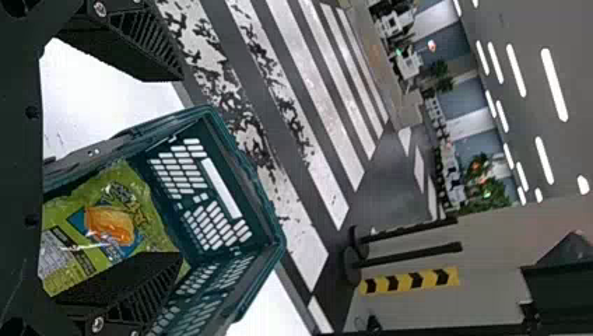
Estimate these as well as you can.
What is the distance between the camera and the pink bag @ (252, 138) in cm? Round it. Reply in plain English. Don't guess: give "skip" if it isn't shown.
skip

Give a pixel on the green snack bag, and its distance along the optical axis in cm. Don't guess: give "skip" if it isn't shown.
(108, 227), 32 centimeters

